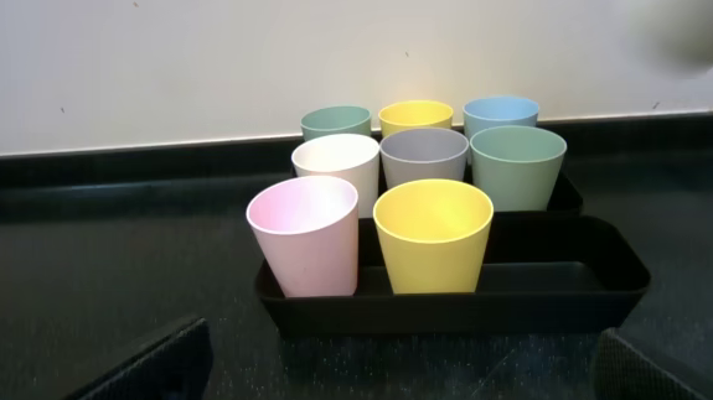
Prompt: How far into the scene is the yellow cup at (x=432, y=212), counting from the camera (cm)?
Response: Roughly 28.8 cm

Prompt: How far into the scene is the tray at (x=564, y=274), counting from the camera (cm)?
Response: Roughly 31.5 cm

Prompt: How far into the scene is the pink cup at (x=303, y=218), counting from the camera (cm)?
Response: Roughly 29.6 cm

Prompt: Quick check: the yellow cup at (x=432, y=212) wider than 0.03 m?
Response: Yes

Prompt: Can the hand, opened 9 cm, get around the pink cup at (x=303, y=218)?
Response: Yes

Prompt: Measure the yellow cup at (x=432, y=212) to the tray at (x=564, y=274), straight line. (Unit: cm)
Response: Roughly 12.1 cm

